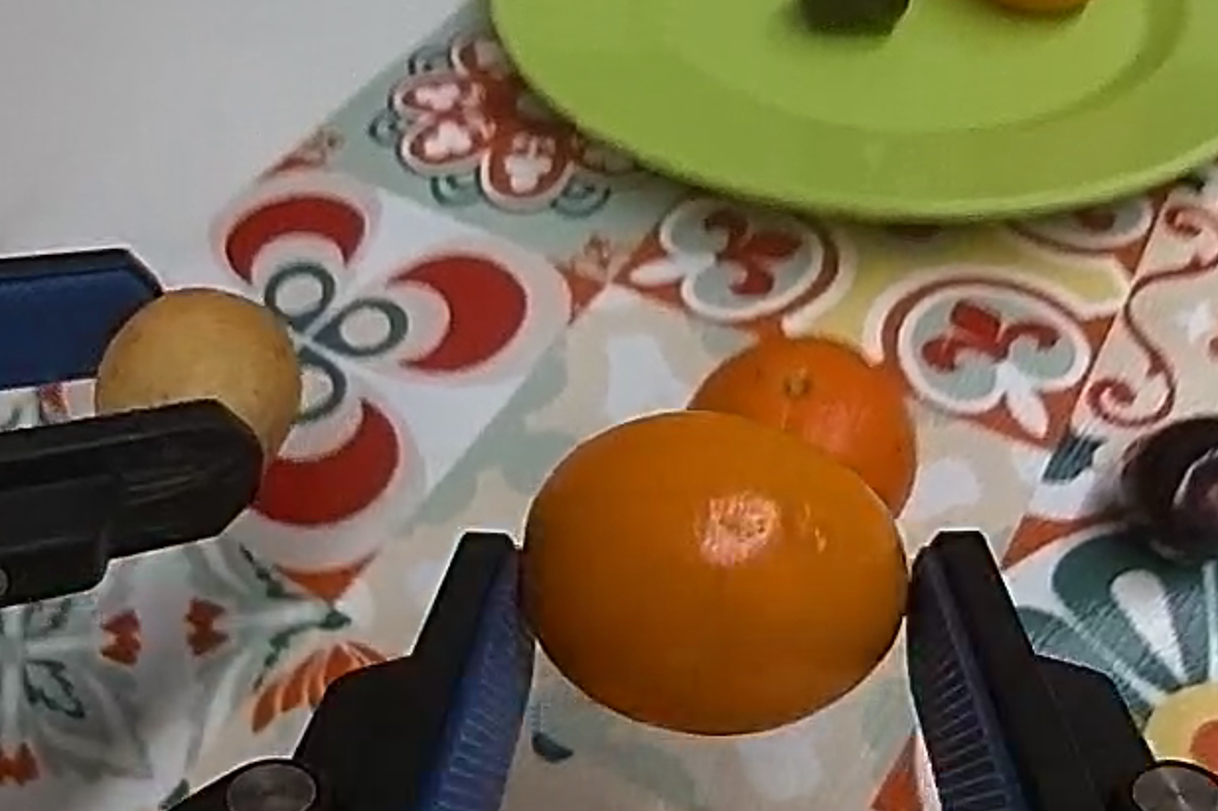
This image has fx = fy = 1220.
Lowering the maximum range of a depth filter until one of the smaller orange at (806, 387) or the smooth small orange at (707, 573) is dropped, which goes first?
The smaller orange.
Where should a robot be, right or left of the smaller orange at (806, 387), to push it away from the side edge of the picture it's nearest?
Right.
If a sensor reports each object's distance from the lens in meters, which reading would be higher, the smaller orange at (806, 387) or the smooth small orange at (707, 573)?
The smaller orange.
